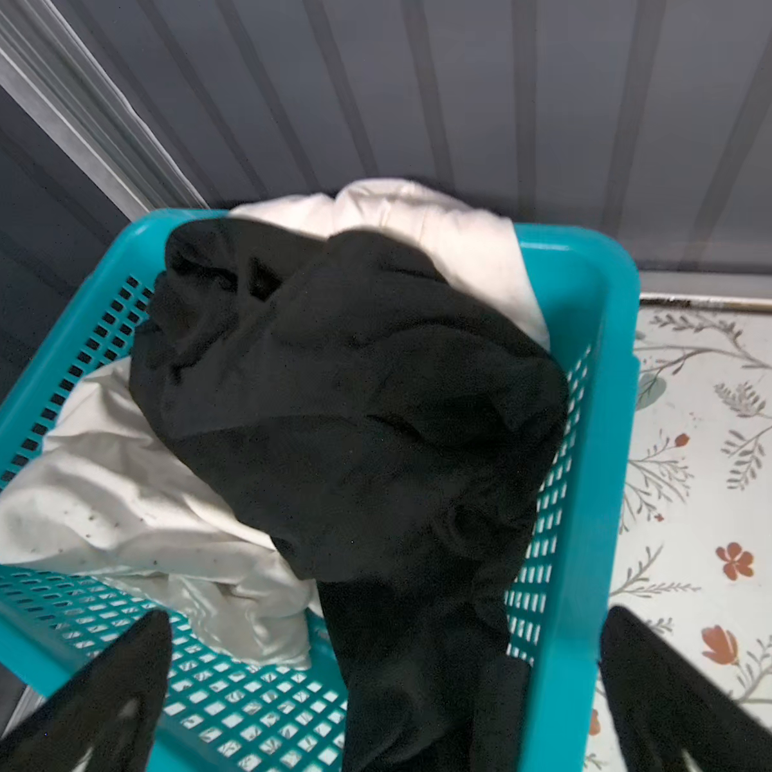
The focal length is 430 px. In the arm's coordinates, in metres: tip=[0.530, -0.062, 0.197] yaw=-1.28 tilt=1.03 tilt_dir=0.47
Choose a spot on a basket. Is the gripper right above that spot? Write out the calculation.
Basket: pixel (600, 280)
Where the gripper would land: (454, 650)
Offset right in the picture ≈ 0.087 m
Offset up in the picture ≈ 0.136 m
Picture right, in the arm's axes = (cos(yaw), sin(yaw)) = (cos(-1.28), sin(-1.28)) = (0.287, -0.958)
Picture up, in the arm's axes = (-sin(yaw), cos(yaw)) = (0.958, 0.287)
Move = offset right × picture right + offset up × picture up = 0.087 × (0.287, -0.958) + 0.136 × (0.958, 0.287) = (0.155, -0.044) m
Target = tip + move = (0.530, -0.062) + (0.155, -0.044) = (0.685, -0.106) m
Length of the move = √(0.155² + (-0.044)²) = 0.161 m
Lined up (within 0.02 m)? 0.161 ≥ 0.02, so no
